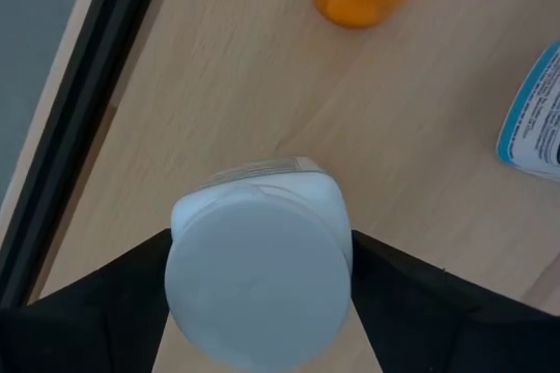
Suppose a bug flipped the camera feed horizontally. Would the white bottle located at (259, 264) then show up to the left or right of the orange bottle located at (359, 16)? right
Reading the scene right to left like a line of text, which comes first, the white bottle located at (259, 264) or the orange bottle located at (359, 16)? the orange bottle
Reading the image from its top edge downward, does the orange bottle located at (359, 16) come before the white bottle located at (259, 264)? yes
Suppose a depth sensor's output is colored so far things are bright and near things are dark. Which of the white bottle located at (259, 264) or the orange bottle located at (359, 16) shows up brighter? the orange bottle
